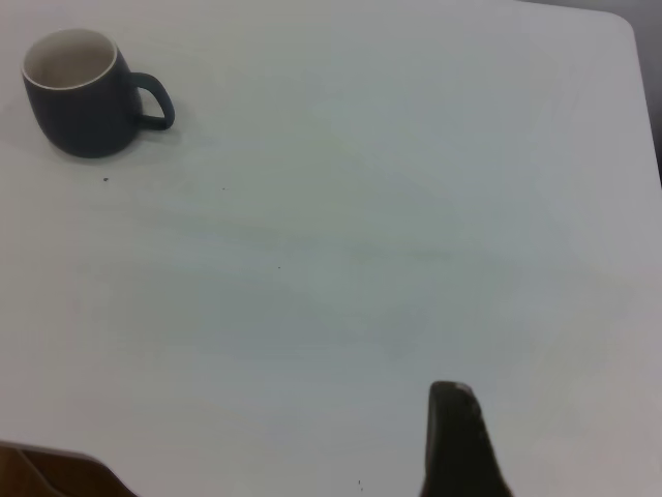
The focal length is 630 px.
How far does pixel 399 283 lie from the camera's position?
52.7cm

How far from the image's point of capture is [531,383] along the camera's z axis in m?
0.48

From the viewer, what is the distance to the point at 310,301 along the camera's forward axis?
51.6 cm

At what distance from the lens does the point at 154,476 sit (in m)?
0.44

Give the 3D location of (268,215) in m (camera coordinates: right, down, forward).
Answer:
(-0.051, -0.034, 0.562)

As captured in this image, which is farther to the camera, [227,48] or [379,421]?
[227,48]

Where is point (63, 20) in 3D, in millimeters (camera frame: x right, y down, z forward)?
(-285, -255, 693)

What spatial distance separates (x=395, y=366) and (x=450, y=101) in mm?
293

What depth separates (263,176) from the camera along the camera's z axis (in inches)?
23.02

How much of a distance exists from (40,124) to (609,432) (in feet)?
1.76

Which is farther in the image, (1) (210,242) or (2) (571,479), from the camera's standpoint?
(1) (210,242)

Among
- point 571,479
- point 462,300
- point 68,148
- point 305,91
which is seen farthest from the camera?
point 305,91

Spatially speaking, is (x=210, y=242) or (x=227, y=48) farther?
(x=227, y=48)

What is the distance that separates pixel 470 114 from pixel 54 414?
45.9cm

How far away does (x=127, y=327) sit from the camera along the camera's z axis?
0.50 m

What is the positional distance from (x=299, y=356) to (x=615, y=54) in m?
0.48

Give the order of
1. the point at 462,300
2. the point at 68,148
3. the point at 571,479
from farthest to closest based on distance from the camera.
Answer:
the point at 68,148
the point at 462,300
the point at 571,479

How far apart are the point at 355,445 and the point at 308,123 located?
0.32 meters

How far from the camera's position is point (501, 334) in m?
0.50

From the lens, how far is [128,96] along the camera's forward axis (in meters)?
0.57

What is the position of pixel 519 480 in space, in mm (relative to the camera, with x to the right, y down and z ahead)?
(136, 159, 444)

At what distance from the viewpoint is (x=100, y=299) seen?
51.4 centimetres

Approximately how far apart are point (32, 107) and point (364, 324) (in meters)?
0.34
